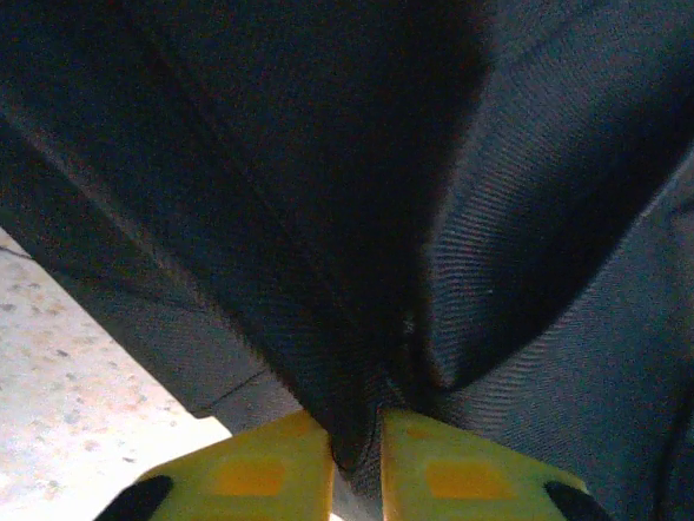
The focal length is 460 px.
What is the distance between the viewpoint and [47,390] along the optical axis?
0.433 ft

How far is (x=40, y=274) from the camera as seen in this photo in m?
0.127

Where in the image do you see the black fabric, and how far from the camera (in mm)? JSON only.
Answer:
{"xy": [363, 335], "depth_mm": 91}

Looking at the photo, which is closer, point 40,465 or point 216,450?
point 216,450

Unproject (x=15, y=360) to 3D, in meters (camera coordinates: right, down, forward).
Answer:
(-0.091, 0.028, 0.126)

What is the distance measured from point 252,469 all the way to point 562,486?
0.146 ft

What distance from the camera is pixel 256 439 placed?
0.245ft

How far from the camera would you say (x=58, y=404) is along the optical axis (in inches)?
5.29

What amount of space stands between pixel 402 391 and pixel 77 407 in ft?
0.340

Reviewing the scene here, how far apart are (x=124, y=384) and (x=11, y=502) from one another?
0.138ft

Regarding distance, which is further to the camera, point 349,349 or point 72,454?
point 72,454

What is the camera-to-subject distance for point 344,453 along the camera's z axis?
0.264 feet

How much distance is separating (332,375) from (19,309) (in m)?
0.097

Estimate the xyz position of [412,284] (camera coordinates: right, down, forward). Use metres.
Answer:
(0.013, 0.005, 0.091)

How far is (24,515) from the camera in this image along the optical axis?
0.438ft

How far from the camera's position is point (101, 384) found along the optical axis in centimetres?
14.1

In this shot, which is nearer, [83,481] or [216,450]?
[216,450]

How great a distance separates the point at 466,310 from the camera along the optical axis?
98 millimetres
